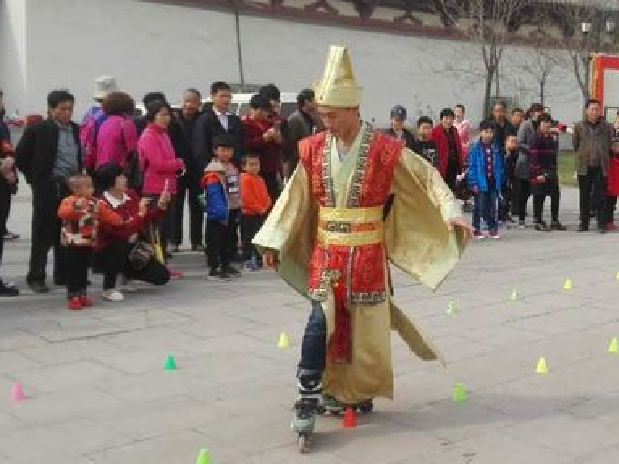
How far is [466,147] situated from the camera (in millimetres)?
12479

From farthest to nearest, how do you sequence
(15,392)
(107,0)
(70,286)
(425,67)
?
(425,67), (107,0), (70,286), (15,392)

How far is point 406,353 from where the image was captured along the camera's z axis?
5.72m

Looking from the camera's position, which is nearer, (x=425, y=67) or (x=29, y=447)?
(x=29, y=447)

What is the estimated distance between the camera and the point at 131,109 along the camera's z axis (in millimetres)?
8159

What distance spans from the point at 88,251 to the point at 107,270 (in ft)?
1.09

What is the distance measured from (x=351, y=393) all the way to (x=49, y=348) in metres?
2.30

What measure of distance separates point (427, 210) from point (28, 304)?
3845mm

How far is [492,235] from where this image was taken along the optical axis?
1132 centimetres

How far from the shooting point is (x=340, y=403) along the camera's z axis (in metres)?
4.55

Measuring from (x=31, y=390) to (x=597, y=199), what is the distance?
8.68m

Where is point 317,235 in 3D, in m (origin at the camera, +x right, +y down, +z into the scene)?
(0.04, 0.02, 4.53)

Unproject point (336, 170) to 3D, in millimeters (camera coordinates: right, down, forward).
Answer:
(132, -294, 4364)

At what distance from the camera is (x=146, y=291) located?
25.4ft

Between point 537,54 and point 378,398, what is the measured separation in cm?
2142

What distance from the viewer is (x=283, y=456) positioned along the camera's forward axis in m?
4.02

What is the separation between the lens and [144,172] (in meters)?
8.12

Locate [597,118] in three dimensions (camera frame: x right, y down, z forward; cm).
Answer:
(367, -144, 1141)

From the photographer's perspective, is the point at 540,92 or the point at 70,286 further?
the point at 540,92

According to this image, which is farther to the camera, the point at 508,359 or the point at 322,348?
the point at 508,359

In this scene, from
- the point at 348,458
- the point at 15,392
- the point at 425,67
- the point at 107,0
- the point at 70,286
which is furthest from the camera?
the point at 425,67

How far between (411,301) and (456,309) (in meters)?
0.46

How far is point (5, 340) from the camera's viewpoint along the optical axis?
20.0 ft
